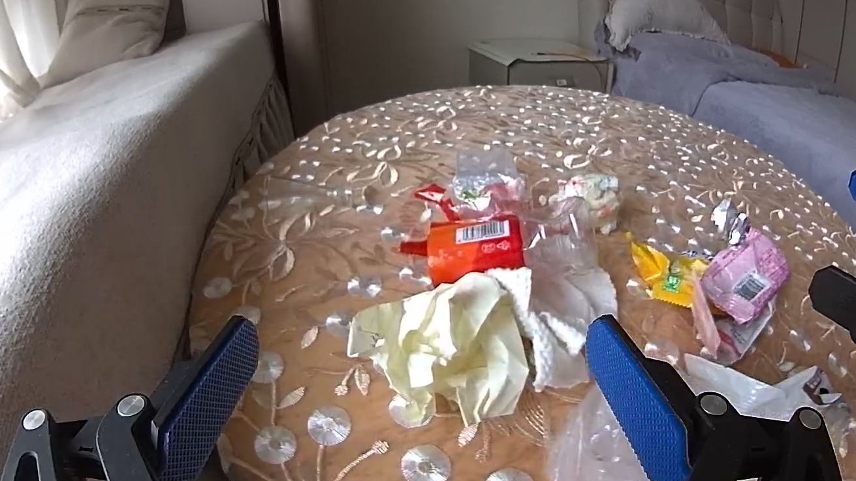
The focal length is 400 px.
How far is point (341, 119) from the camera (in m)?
0.545
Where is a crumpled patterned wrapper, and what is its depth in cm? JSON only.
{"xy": [594, 197], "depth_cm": 30.1}
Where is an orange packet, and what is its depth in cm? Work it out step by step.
Position in the image: (470, 249)
Opposite edges: (425, 256), (521, 236)
Size in pixels = sqrt((521 - 425)**2 + (256 - 236)**2) = 98 px
True size ~ 5.6 cm
Distance = focal length * true size / size in pixels = 400 * 5.6 / 98 = 22.9 cm
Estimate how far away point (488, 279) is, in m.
0.205
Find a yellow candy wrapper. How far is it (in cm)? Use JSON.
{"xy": [666, 275], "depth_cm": 23.6}
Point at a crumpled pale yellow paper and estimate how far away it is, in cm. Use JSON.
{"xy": [450, 350], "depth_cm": 17.1}
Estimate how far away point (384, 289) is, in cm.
27.9
